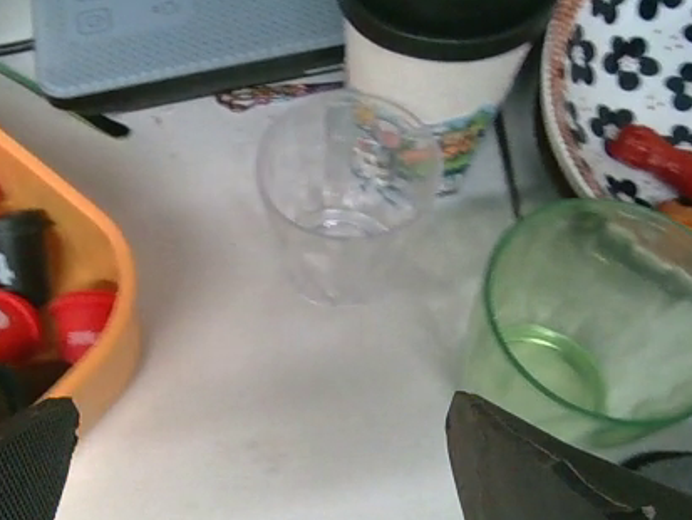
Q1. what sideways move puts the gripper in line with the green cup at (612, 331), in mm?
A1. Right 151 millimetres.

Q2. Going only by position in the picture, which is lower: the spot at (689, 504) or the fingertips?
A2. The spot at (689, 504).

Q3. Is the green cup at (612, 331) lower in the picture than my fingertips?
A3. No.

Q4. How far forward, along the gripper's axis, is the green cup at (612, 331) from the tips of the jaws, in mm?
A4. 94 millimetres.

